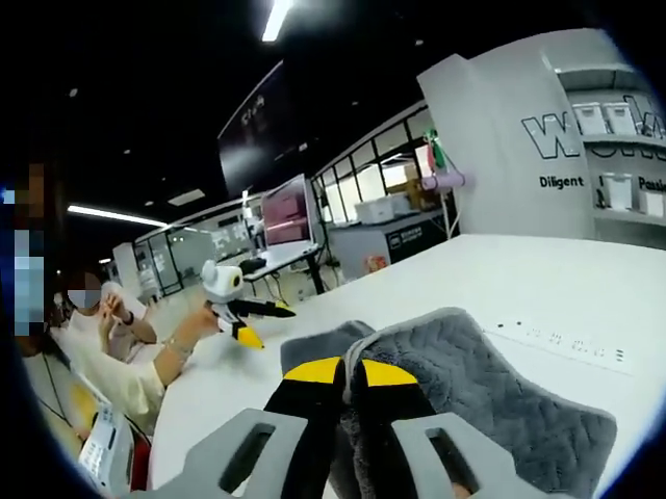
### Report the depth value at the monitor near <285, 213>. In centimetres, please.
79.7 centimetres

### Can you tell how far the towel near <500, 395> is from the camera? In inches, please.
5.0 inches

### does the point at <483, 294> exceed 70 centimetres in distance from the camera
no

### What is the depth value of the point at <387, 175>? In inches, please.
170.2 inches

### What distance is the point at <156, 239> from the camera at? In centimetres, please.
489.6 centimetres

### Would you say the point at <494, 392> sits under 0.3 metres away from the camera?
yes

